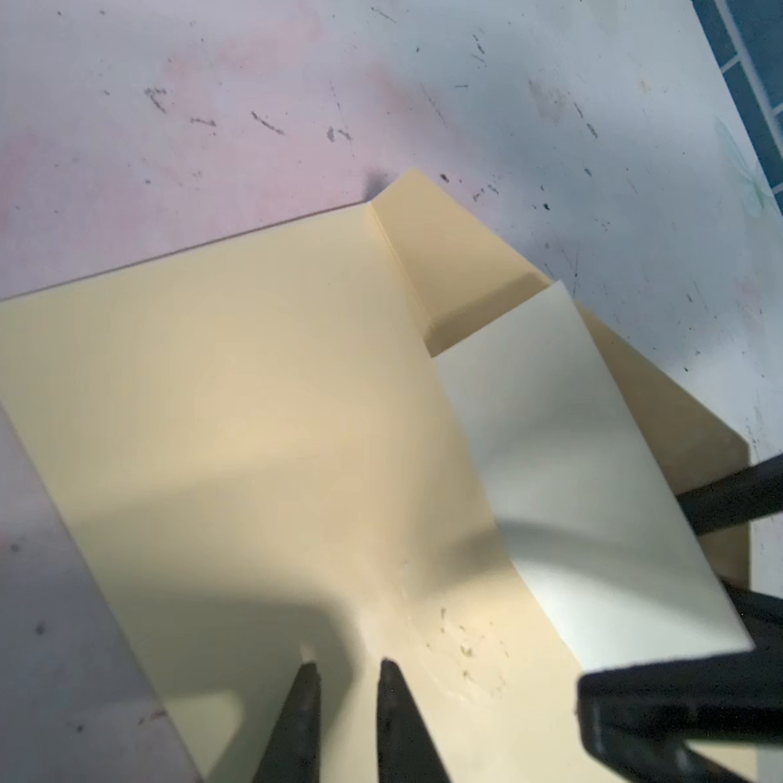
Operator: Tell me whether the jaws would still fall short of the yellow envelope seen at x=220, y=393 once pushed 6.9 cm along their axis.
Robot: No.
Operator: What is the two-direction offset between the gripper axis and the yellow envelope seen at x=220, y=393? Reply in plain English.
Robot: To center the yellow envelope seen at x=220, y=393 on the tool axis, the gripper moves 2.9 cm to the left and 4.7 cm up.
